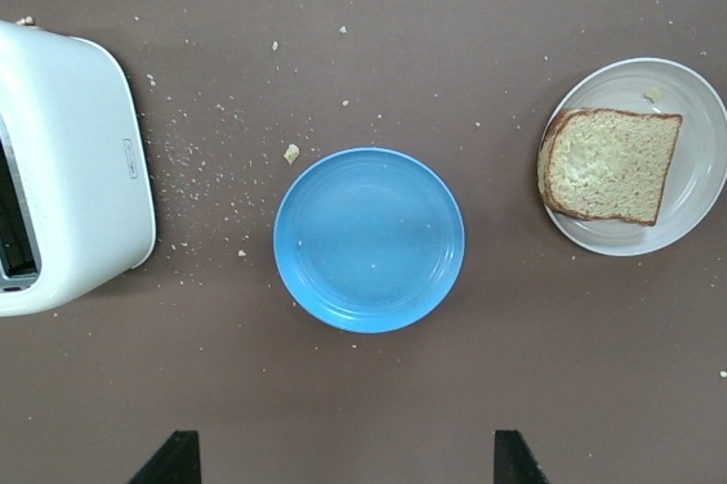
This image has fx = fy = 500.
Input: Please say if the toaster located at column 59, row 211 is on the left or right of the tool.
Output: left
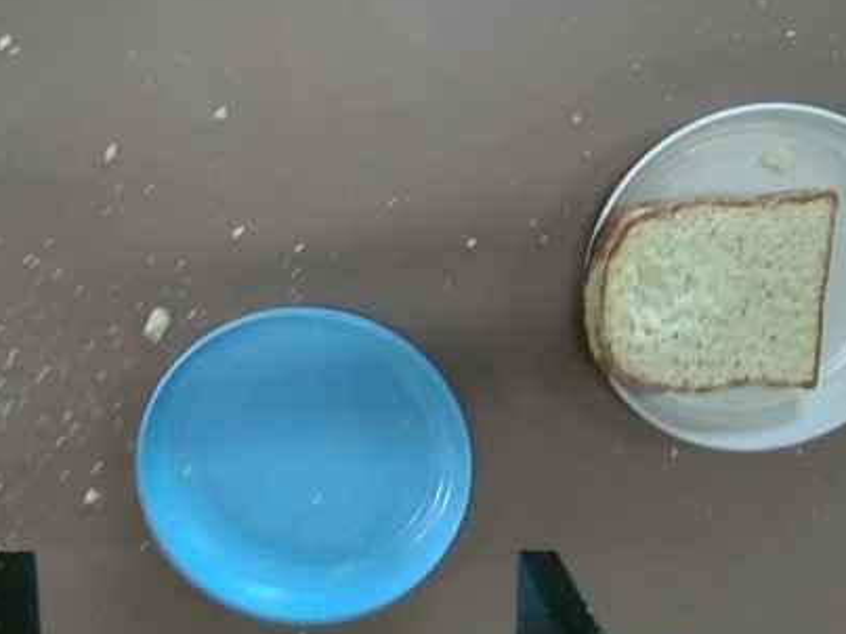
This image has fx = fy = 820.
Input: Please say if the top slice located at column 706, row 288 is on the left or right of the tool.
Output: right
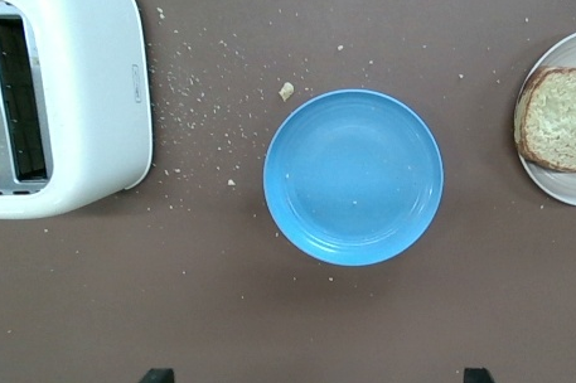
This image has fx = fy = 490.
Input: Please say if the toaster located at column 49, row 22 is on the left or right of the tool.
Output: left
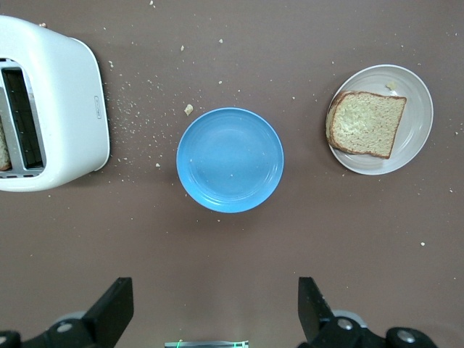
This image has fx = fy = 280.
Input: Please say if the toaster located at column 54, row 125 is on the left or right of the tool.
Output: left
